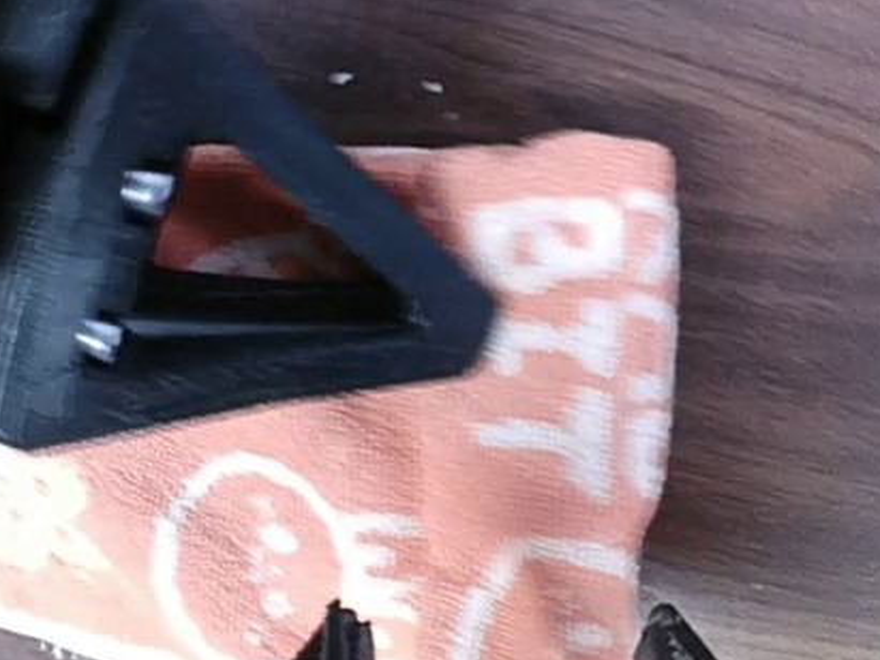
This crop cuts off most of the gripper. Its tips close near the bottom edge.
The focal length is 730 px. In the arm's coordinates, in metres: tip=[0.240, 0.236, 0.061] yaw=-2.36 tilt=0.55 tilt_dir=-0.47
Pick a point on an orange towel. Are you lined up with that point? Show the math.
Orange towel: at (472, 513)
Going straight down, the gripper lands at: (526, 589)
Error right in the picture ≈ -0.010 m
Error up in the picture ≈ 0.013 m
Picture right, in the arm's axes = (cos(yaw), sin(yaw)) = (cos(-2.36), sin(-2.36)) = (-0.710, -0.704)
Picture up, in the arm's axes = (-sin(yaw), cos(yaw)) = (0.704, -0.710)
Move = error right × picture right + error up × picture up = -0.010 × (-0.710, -0.704) + 0.013 × (0.704, -0.710) = (0.016, -0.002) m
Goal = tip + move = (0.240, 0.236) + (0.016, -0.002) = (0.256, 0.234) m
Length of the move = √(0.016² + (-0.002)²) = 0.016 m
Lined up (within 0.02 m)? 0.016 < 0.02, so yes
